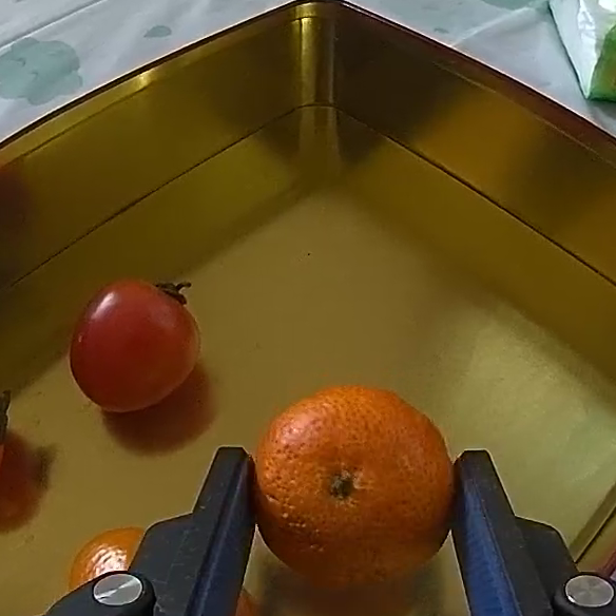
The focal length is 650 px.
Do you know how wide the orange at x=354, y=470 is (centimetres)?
About 3.4 centimetres, judging by the image.
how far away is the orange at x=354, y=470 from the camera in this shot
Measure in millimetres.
It's about 104 millimetres away.
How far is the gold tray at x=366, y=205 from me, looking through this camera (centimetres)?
It's about 21.6 centimetres away.
